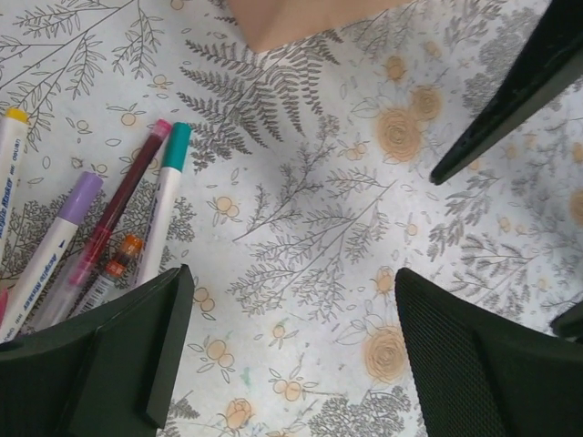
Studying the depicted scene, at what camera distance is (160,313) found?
4.48 inches

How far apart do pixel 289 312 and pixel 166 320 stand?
0.160 m

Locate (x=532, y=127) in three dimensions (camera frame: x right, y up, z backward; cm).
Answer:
(23.1, 8.8, -36.9)

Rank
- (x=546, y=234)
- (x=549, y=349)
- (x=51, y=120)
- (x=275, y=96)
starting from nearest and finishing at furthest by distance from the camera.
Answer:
(x=549, y=349) → (x=51, y=120) → (x=275, y=96) → (x=546, y=234)

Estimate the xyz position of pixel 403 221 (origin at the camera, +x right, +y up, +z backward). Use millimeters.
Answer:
(88, -3, -309)

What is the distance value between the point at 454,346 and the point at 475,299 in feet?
0.873

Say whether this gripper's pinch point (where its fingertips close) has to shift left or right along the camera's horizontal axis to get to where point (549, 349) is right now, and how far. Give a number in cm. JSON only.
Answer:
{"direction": "right", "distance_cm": 4.7}

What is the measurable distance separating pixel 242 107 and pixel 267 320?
0.485 ft

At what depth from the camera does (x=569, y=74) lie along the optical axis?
0.127 m

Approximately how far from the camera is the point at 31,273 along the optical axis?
0.701ft

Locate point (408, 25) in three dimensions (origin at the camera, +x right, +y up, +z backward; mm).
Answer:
(100, 165, -332)

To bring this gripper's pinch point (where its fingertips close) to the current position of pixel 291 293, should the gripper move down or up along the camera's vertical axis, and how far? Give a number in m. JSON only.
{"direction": "down", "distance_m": 0.032}

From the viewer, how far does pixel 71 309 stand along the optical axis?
0.224 meters

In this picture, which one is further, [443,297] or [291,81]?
[291,81]

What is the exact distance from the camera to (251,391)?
256mm

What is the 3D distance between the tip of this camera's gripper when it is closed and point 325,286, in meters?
0.138

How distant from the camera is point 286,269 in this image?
10.75 inches

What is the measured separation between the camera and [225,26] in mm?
276

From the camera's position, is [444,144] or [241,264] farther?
[444,144]

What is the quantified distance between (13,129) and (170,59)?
4.05 inches

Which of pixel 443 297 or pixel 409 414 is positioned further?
pixel 409 414

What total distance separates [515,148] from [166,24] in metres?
0.314

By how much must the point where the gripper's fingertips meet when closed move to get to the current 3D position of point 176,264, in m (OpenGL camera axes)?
(-0.073, -0.009, -0.100)

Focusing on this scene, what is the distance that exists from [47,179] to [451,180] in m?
0.297

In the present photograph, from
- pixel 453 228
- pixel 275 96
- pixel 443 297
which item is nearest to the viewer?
pixel 443 297

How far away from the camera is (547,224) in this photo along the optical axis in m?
0.363

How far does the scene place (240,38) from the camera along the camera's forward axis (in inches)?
10.99
